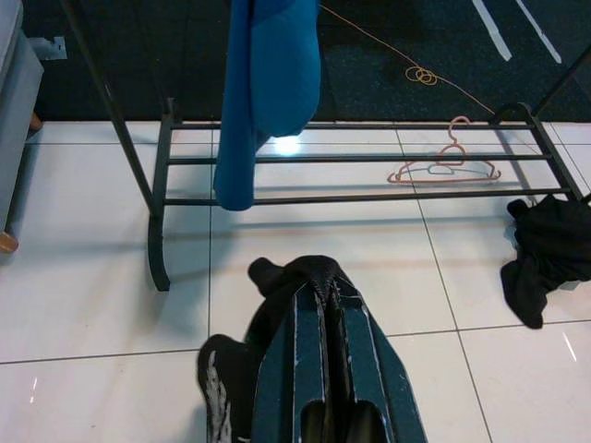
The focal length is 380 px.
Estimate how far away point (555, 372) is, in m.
0.80
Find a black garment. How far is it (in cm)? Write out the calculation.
Location: (552, 234)
Opposite edges: (545, 197), (545, 305)
Size in the image = 305 - 197 = 108 px
True size ≈ 25.4 cm
Distance from the camera = focal length · true size / size in the image = 380 · 25.4 / 108 = 89.4 cm
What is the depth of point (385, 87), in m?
1.18
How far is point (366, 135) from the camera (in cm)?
108.1
